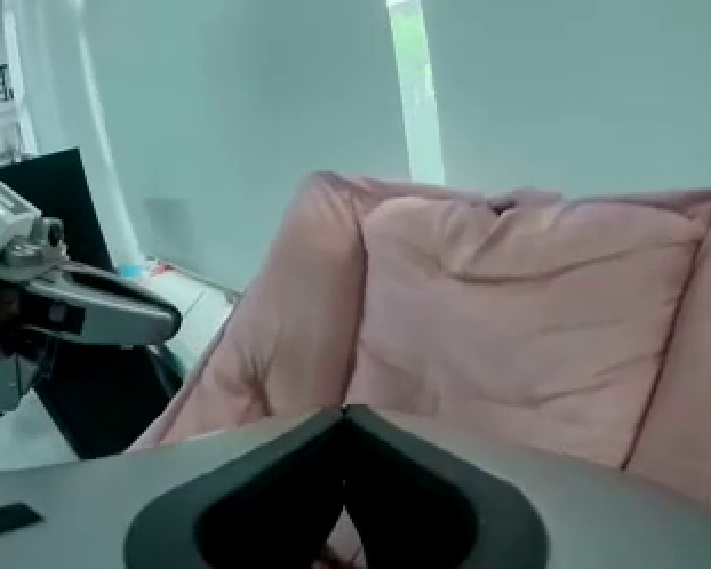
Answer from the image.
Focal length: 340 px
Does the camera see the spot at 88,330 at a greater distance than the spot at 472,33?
No
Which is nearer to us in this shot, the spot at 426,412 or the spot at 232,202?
The spot at 426,412
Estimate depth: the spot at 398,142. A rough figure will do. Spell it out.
Fifty-three centimetres
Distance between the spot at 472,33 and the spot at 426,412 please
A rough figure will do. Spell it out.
Fifty centimetres
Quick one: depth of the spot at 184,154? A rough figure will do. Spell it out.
One hundred centimetres
